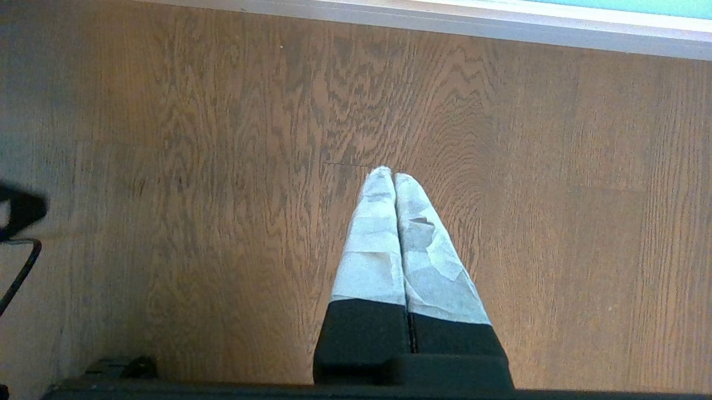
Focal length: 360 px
distance from camera to the spot at pixel (x=499, y=199): 569 millimeters
Euclidean distance the spot at pixel (x=210, y=203) to the spot at pixel (x=24, y=313): 347 millimeters
real distance the spot at pixel (x=426, y=59) to the spot at pixel (x=513, y=280): 378 millimeters
